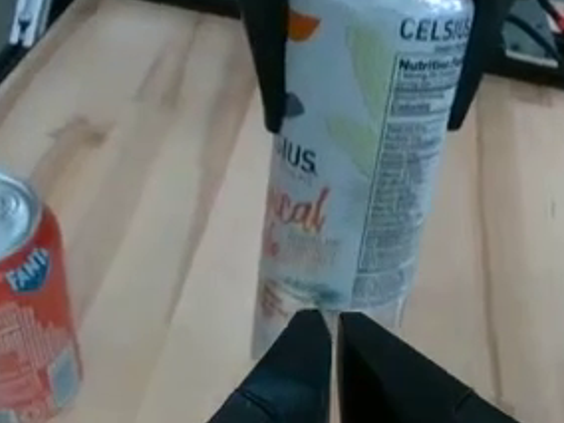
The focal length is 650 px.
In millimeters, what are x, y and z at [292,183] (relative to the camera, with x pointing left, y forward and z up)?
(-4, 212, 9)

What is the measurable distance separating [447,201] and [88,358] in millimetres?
270

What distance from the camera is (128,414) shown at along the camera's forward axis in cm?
32.3

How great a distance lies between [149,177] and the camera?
0.445m

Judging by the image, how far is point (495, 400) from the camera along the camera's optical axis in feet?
1.168

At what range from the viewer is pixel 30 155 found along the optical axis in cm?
44.4

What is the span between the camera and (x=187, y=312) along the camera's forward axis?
371 millimetres

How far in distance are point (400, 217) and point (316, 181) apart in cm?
3.1

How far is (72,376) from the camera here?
307 mm

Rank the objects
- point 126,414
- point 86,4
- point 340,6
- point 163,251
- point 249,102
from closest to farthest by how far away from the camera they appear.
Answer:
point 340,6
point 126,414
point 163,251
point 249,102
point 86,4

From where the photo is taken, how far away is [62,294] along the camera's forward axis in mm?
271

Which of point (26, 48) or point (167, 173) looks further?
point (26, 48)

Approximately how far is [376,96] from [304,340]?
0.112m

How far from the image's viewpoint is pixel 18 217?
0.811 feet

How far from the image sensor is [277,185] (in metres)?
0.218

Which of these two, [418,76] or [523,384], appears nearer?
[418,76]

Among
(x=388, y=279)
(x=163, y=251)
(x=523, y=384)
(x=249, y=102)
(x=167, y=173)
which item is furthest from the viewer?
(x=249, y=102)

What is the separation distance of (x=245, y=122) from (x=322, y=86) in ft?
1.035

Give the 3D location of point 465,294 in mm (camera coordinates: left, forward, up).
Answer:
(-117, 408, -53)

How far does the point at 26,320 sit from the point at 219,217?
18.9cm

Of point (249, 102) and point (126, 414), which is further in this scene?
point (249, 102)

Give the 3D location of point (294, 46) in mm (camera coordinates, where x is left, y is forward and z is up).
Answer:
(-4, 193, 49)

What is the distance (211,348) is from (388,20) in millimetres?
229
